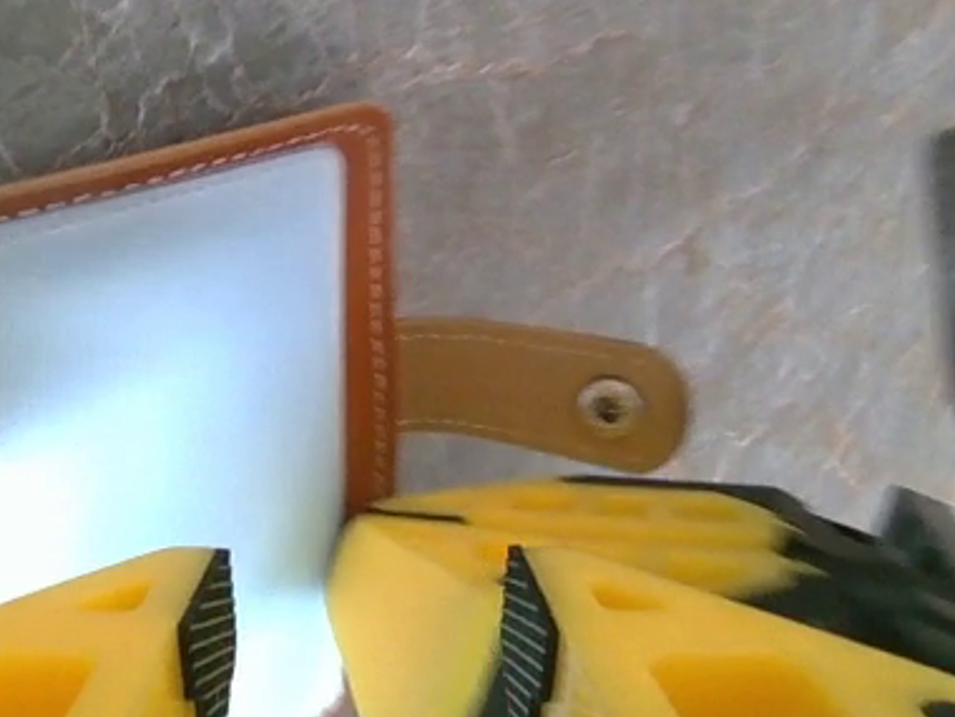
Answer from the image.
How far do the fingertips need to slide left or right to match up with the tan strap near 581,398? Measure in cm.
Approximately 3.2 cm right.
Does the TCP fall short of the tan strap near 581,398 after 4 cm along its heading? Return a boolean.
True
